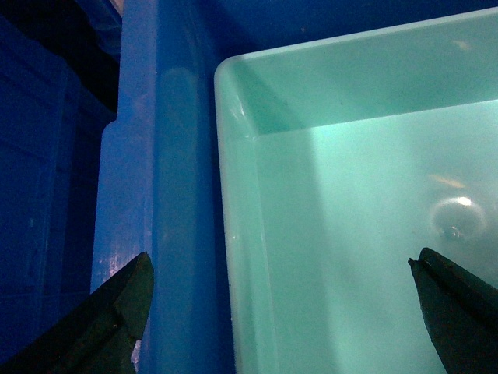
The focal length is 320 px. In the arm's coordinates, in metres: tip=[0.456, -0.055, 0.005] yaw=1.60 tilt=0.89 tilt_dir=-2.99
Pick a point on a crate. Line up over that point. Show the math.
Crate: at (172, 195)
Going straight down, the gripper lands at: (301, 289)
Error right in the image ~ -0.044 m
Error up in the image ~ 0.030 m
Image right, in the arm's axes = (cos(yaw), sin(yaw)) = (cos(1.60), sin(1.60)) = (-0.029, 1.000)
Image up, in the arm's axes = (-sin(yaw), cos(yaw)) = (-1.000, -0.029)
Move = error right * image right + error up * image up = -0.044 * (-0.029, 1.000) + 0.030 * (-1.000, -0.029) = (-0.029, -0.045) m
Target = tip + move = (0.456, -0.055) + (-0.029, -0.045) = (0.427, -0.100) m
Distance to move = sqrt((-0.029)**2 + (-0.045)**2) = 0.054 m
Lined up already (within 0.02 m)? 0.054 >= 0.02, so no
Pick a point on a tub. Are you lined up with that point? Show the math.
Tub: at (373, 195)
Going straight down, the gripper lands at: (301, 289)
Error right in the image ~ 0.058 m
Error up in the image ~ 0.066 m
Image right, in the arm's axes = (cos(yaw), sin(yaw)) = (cos(1.60), sin(1.60)) = (-0.029, 1.000)
Image up, in the arm's axes = (-sin(yaw), cos(yaw)) = (-1.000, -0.029)
Move = error right * image right + error up * image up = 0.058 * (-0.029, 1.000) + 0.066 * (-1.000, -0.029) = (-0.068, 0.056) m
Target = tip + move = (0.456, -0.055) + (-0.068, 0.056) = (0.388, 0.001) m
Distance to move = sqrt((-0.068)**2 + 0.056**2) = 0.088 m
Lined up (within 0.02 m)? 0.088 >= 0.02, so no
